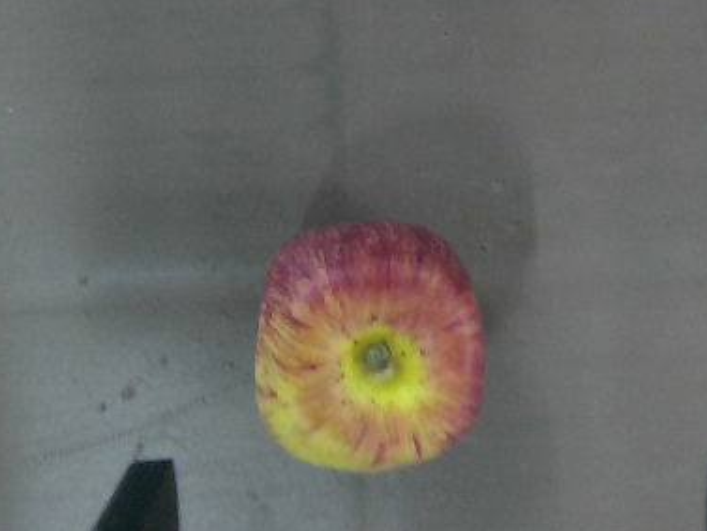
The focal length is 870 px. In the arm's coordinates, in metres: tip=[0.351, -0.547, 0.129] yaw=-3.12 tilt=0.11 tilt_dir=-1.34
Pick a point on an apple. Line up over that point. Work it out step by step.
Apple: pixel (372, 346)
Where the gripper would land: (428, 392)
Offset right in the image: about -0.015 m
Offset up in the image: about 0.012 m
Image right, in the arm's axes = (cos(yaw), sin(yaw)) = (cos(-3.12), sin(-3.12)) = (-1.000, -0.022)
Image up, in the arm's axes = (-sin(yaw), cos(yaw)) = (0.022, -1.000)
Move = offset right * image right + offset up * image up = -0.015 * (-1.000, -0.022) + 0.012 * (0.022, -1.000) = (0.015, -0.012) m
Target = tip + move = (0.351, -0.547) + (0.015, -0.012) = (0.366, -0.559) m
Length of the move = sqrt(0.015^2 + (-0.012)^2) = 0.019 m
Lined up before moving (within 0.02 m)? 0.019 < 0.02, so yes
